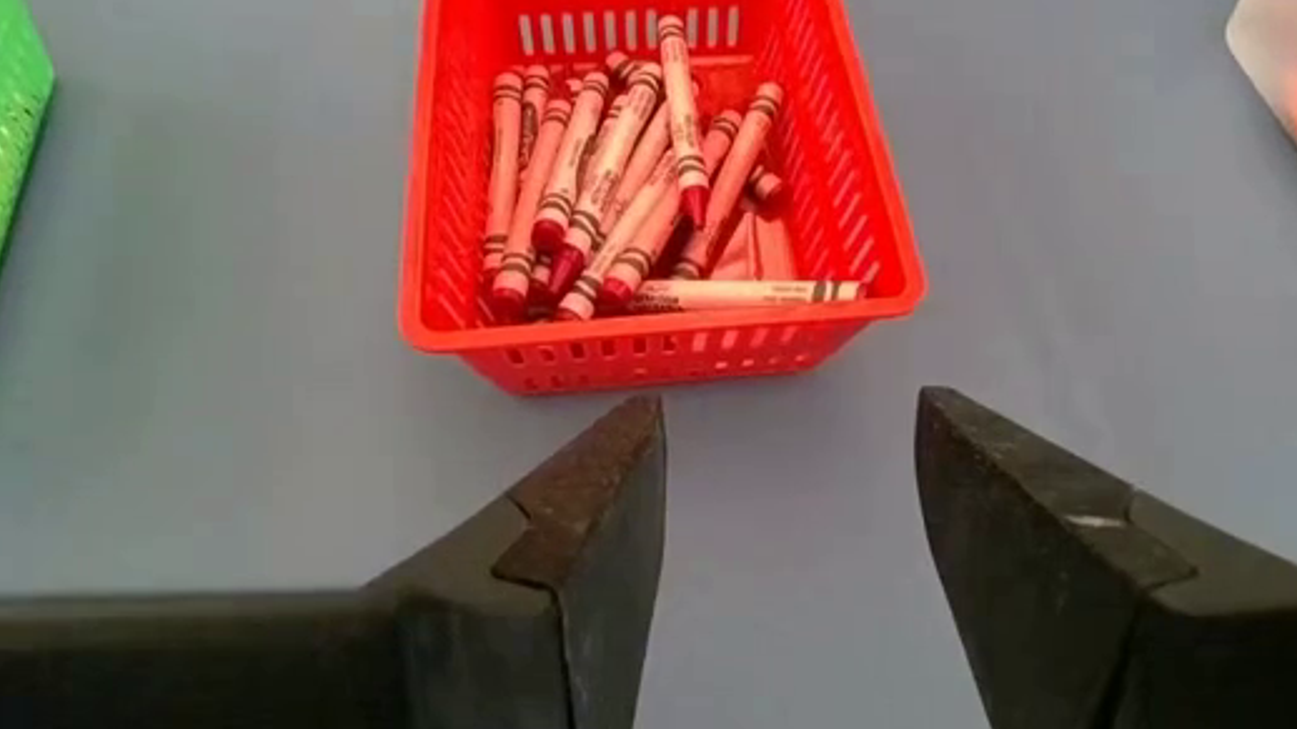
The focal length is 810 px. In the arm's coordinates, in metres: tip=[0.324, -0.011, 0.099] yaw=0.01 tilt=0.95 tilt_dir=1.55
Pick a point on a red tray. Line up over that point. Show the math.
Red tray: at (662, 319)
Spot straight below the gripper: (738, 622)
Offset right in the picture: about -0.019 m
Offset up in the picture: about 0.050 m
Picture right, in the arm's axes = (cos(yaw), sin(yaw)) = (cos(0.01), sin(0.01)) = (1.000, 0.010)
Picture up, in the arm's axes = (-sin(yaw), cos(yaw)) = (-0.010, 1.000)
Move = offset right * picture right + offset up * picture up = -0.019 * (1.000, 0.010) + 0.050 * (-0.010, 1.000) = (-0.019, 0.050) m
Goal = tip + move = (0.324, -0.011) + (-0.019, 0.050) = (0.305, 0.039) m
Distance to move = sqrt((-0.019)^2 + 0.050^2) = 0.053 m
Lined up already (within 0.02 m)? 0.053 >= 0.02, so no
